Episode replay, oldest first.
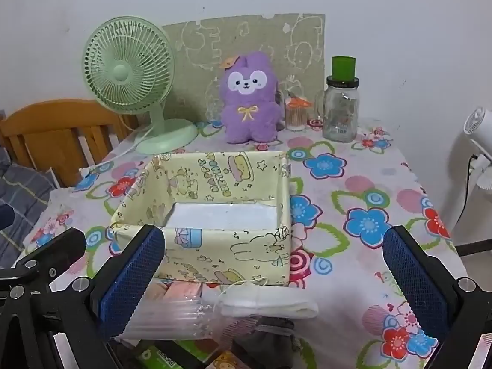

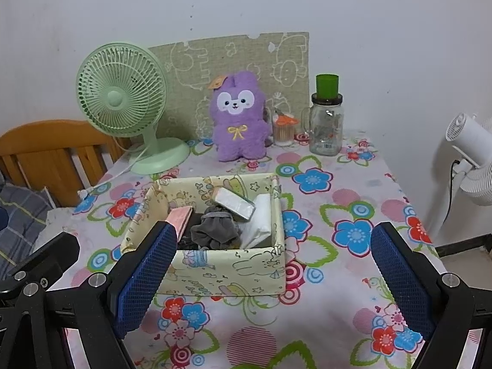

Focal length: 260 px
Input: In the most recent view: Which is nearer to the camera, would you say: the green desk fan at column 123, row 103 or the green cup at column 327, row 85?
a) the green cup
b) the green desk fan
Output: b) the green desk fan
